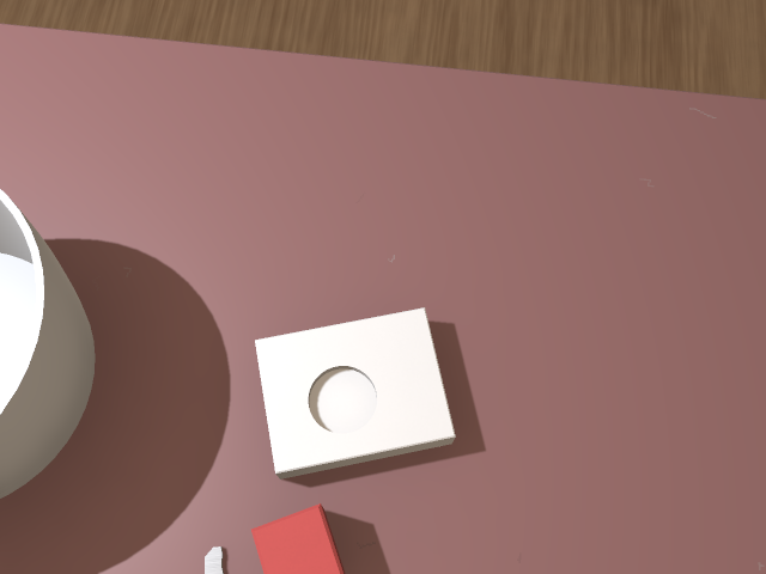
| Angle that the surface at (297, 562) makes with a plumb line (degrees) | 90 deg |
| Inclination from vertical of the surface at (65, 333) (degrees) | 4 deg |
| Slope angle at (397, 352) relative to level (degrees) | 0 deg |
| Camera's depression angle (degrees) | 69 deg |
